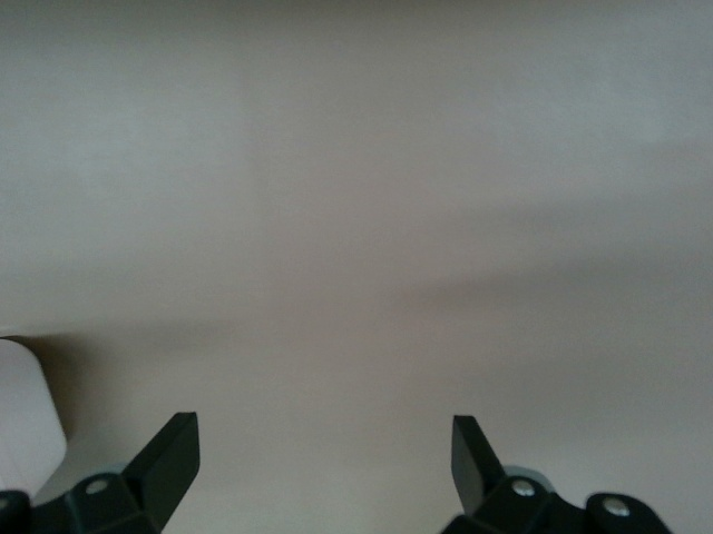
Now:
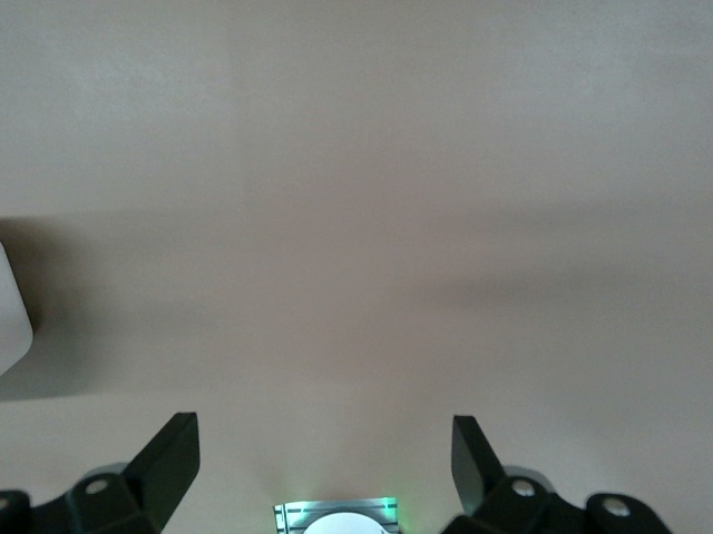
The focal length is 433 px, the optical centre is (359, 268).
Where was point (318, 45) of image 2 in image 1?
[335, 158]
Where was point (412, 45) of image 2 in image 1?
[424, 152]
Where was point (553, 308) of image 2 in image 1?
[577, 386]
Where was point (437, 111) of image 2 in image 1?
[451, 211]
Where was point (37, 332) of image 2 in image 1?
[70, 441]
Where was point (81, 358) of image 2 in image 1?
[113, 463]
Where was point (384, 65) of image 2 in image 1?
[399, 172]
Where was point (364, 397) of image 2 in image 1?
[396, 484]
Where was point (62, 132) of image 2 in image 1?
[95, 253]
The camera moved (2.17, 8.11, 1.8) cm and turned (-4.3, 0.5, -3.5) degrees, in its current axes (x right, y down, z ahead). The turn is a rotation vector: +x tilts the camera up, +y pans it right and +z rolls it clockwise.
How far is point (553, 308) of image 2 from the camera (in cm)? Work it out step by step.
Same point in image 1: (577, 386)
Lens distortion: small
With the camera's turn undone = (577, 386) rotated by (4.3, -0.5, 3.5) degrees = (562, 364)
Shift in y = 364 - 308 = 56 px
Pixels from centre = 364 - 268 = 96 px
Depth = (focal length × move down - pixels from centre × move ahead) / shift = (433 × 8.11 - 96 × 1.8) / 56 = (3511.63 - 172.8) / 56 = 3338.83 / 56 = 59.6 cm
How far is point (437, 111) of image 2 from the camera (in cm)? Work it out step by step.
Same point in image 1: (451, 211)
Lens distortion: small
With the camera's turn undone = (451, 211) rotated by (4.3, -0.5, 3.5) degrees = (453, 183)
Shift in y = 183 - 111 = 72 px
Pixels from centre = 183 - 268 = -85 px
Depth = (focal length × move down - pixels from centre × move ahead) / shift = (433 × 8.11 - (-85) × 1.8) / 72 = (3511.63 - (-153)) / 72 = 3664.63 / 72 = 50.9 cm
